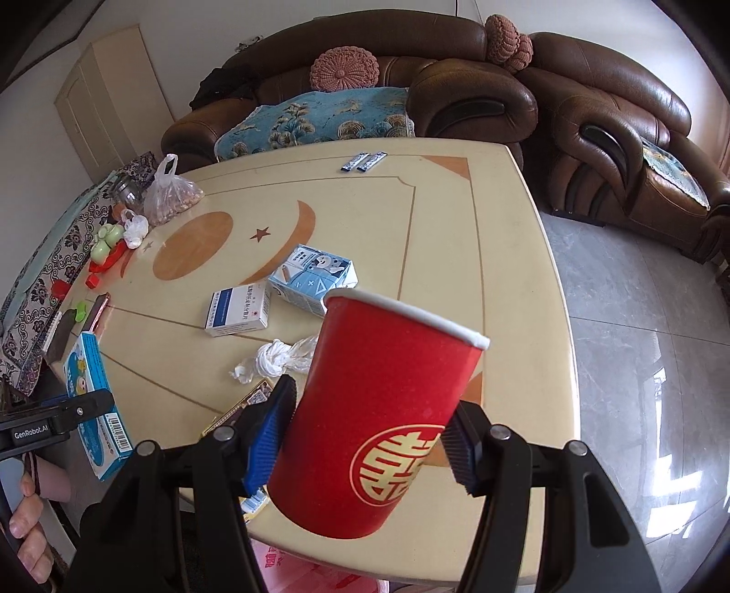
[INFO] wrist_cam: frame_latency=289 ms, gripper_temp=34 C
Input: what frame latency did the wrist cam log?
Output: 289 ms
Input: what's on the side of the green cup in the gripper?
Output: The cup is red, not green, and it has a round gold emblem on its side.
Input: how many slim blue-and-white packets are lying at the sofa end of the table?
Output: There are two slim packets there.
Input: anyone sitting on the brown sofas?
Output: No, nobody is sitting there.
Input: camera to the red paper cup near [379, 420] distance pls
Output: 74 mm
